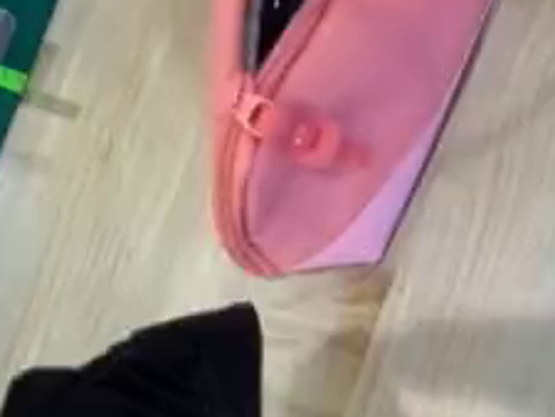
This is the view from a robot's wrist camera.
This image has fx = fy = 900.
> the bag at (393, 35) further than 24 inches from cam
no
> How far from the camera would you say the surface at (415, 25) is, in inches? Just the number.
12.8
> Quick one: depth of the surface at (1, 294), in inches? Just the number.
16.5
